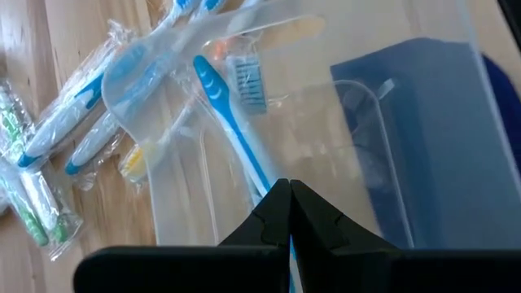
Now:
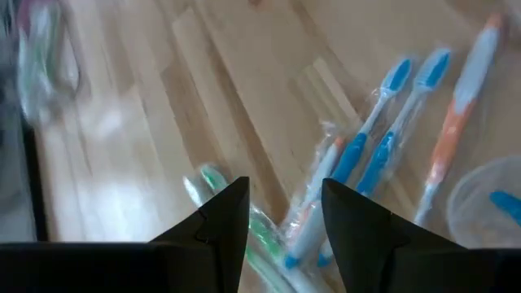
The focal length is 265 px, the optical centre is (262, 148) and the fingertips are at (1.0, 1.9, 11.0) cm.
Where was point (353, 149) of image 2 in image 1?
[129, 58]
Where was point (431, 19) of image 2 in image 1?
out of view
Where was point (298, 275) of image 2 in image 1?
[32, 177]
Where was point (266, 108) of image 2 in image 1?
out of view
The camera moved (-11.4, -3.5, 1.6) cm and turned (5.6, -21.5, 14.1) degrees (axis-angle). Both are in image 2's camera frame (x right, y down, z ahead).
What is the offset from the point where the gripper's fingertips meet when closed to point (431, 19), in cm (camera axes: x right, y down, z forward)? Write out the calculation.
In image 1: out of view, so can't triangulate
Depth by eye ≈ 19.9 cm
Right of the camera ≈ 12.9 cm
Down from the camera ≈ -9.9 cm
From the fingertips = (right, down, depth) - fingertips = (12.9, -9.9, 19.9) - (1.0, 1.9, 11.0) = (11.9, -11.8, 8.9) cm
Between the fingers? no
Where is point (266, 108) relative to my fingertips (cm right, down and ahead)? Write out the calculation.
In image 1: out of view, so can't triangulate
Depth by eye ≈ 25.9 cm
Right of the camera = (x - centre x) * depth / focal length = (266 - 262) * 25.9 / 265 = 0.4 cm
Down from the camera = (y - centre y) * depth / focal length = (108 - 148) * 25.9 / 265 = -3.9 cm
From the fingertips = (right, down, depth) - fingertips = (0.4, -3.9, 25.9) - (1.0, 1.9, 11.0) = (-0.6, -5.8, 14.9) cm
Between the fingers? no
